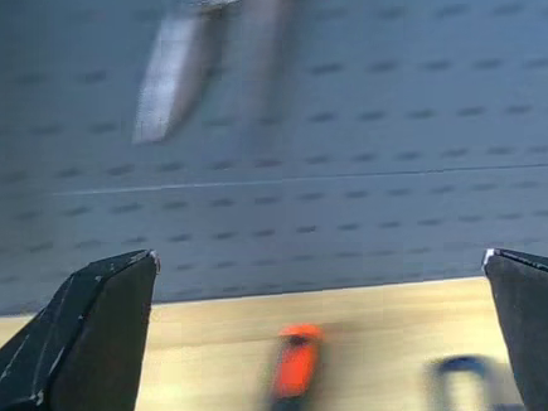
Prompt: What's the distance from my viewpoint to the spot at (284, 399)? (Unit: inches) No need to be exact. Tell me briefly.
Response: The spot at (284, 399) appears at a camera distance of 10 in.

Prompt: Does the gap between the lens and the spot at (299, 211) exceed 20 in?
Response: no

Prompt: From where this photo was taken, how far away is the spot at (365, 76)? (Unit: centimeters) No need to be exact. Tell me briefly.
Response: The distance between the lens and the spot at (365, 76) is 22 cm.

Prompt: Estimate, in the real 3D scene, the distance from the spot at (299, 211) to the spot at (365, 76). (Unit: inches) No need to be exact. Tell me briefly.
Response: The distance separating the spot at (299, 211) and the spot at (365, 76) is roughly 3 in.

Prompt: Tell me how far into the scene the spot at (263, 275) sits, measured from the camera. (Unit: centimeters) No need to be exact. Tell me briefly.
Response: From where the picture was taken, the spot at (263, 275) is about 30 cm away.

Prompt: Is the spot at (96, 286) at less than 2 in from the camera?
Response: no

